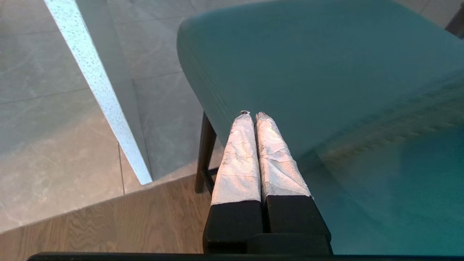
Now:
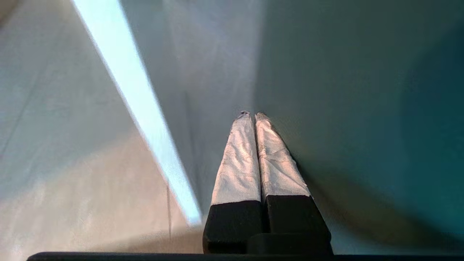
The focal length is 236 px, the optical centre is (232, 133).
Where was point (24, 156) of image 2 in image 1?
out of view
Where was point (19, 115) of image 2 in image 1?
out of view
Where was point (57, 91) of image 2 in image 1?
[11, 79]
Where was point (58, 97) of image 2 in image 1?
[13, 84]
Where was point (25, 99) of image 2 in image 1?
out of view
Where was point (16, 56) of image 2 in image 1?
out of view
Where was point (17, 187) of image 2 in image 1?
out of view
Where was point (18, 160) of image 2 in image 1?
out of view
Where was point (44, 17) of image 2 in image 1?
out of view
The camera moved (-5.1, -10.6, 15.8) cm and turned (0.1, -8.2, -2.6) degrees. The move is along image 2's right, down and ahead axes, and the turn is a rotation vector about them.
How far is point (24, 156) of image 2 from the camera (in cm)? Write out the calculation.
Same point in image 1: out of view, so can't triangulate
Depth ~ 86.4 cm
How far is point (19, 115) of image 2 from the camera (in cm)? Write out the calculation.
Same point in image 1: out of view, so can't triangulate
Depth ~ 99.9 cm
